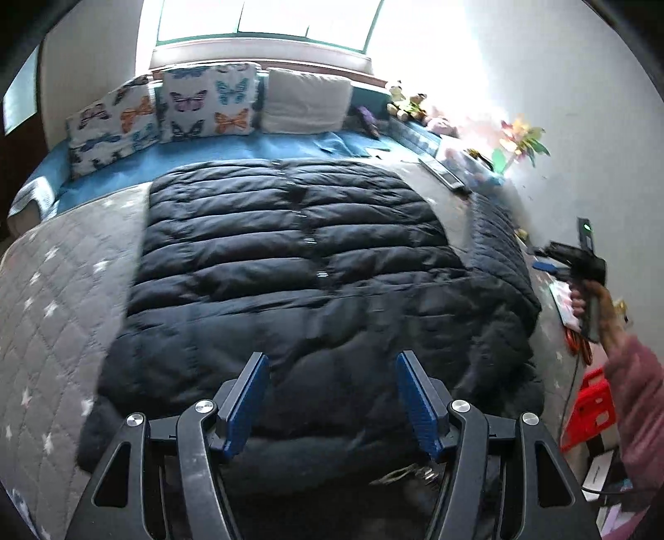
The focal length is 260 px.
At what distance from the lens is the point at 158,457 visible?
0.181 ft

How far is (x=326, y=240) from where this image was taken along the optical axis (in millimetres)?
334

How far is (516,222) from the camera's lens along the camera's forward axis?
1.419 meters

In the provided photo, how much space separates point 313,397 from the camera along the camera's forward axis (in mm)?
164

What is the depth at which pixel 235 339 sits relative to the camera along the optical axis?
0.171 metres

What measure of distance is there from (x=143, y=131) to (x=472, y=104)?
7.756ft

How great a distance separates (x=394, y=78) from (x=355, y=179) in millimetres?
2399

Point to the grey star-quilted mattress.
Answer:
(54,299)

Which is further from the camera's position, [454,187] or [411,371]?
[454,187]

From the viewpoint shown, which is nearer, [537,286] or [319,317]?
[319,317]

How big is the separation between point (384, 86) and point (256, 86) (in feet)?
4.388

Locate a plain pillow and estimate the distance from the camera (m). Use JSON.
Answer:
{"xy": [305, 102], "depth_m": 1.511}

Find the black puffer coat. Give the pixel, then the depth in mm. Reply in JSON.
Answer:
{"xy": [291, 249], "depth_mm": 303}

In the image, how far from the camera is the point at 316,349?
186 mm

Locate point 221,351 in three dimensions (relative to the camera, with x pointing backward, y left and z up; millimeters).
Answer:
(-162, 77, -45)

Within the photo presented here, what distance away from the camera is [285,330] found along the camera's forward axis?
18.8cm

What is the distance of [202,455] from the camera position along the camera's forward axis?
0.051m

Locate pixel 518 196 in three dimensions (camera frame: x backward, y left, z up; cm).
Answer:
(-135.0, -128.1, 62.1)

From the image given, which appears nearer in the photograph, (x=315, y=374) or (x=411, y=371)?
(x=411, y=371)

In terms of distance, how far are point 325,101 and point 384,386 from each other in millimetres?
1991
